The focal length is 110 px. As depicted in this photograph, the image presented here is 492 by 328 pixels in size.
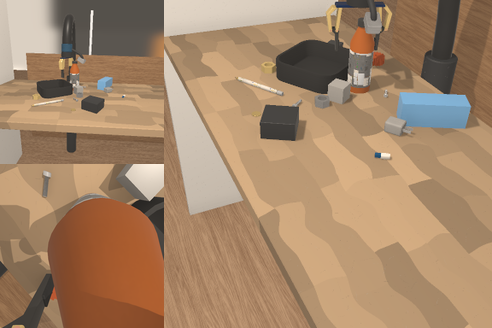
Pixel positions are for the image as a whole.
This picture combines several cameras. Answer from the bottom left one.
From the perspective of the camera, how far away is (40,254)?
19.7 centimetres

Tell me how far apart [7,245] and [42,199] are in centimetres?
10.2

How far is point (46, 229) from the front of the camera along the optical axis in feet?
0.57

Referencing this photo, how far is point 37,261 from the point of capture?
8.01 inches

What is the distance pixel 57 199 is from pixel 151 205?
11.8cm

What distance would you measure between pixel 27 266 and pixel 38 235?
0.234 feet

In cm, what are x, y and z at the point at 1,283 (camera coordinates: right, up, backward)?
(-33.2, -15.5, -46.9)

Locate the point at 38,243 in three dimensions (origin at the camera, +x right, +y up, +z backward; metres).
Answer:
(-0.072, 0.004, -0.186)

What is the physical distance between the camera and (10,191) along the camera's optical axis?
152 millimetres

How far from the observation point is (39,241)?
184 millimetres

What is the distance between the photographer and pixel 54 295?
0.699ft

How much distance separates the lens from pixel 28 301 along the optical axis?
572 mm

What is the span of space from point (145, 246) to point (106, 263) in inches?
0.52

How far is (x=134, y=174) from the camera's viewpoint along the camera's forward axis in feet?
0.34

